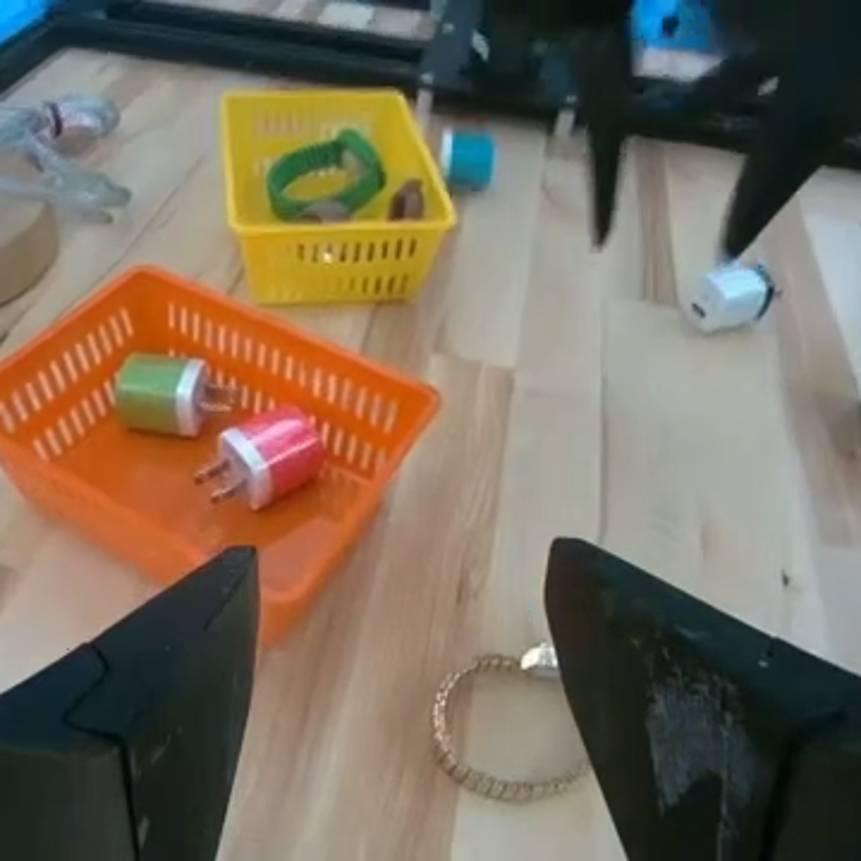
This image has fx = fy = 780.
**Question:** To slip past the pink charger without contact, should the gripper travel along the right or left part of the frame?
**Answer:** right

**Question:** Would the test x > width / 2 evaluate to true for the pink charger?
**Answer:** no

